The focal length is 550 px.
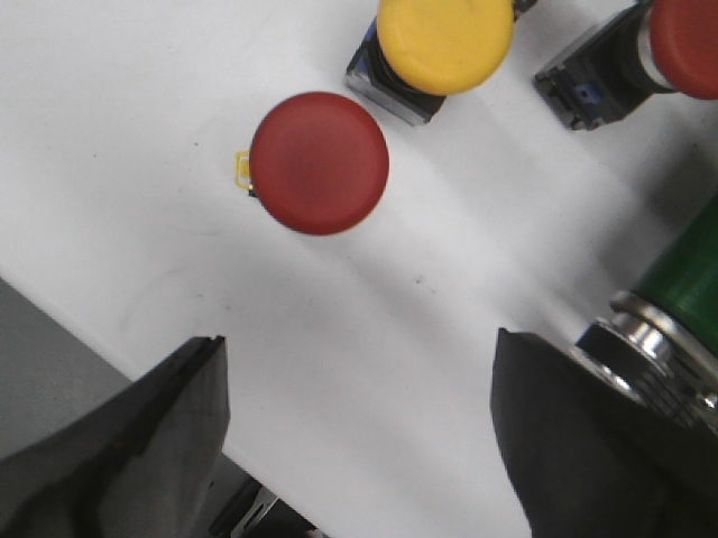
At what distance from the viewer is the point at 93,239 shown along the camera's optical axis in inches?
8.43

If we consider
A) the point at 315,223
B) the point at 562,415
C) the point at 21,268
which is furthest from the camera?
the point at 21,268

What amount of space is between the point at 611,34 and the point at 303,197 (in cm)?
12.8

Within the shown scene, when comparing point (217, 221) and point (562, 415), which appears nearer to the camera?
point (562, 415)

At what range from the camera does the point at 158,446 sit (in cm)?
8.0

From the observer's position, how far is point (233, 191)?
0.220 m

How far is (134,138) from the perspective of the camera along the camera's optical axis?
21.3cm

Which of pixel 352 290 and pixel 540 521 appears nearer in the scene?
pixel 540 521

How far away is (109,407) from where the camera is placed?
0.084 m

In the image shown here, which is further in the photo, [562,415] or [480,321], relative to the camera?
[480,321]

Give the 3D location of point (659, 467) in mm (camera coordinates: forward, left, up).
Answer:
(69, -37, -28)

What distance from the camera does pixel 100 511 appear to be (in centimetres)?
6.4

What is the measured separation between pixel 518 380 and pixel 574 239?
5.69 inches

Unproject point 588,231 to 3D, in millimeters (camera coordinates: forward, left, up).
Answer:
(237, -98, 5)

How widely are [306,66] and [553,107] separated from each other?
103mm

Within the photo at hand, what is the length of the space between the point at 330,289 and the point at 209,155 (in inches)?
2.85

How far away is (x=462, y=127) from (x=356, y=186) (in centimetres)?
9.5

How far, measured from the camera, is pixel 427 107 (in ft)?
0.651

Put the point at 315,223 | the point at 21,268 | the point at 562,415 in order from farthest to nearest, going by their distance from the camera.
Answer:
the point at 21,268
the point at 315,223
the point at 562,415

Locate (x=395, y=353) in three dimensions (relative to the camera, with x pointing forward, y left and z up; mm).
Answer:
(233, -15, -46)

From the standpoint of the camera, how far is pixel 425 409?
0.777ft

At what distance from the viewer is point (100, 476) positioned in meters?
0.066

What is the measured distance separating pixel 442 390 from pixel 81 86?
18.9cm
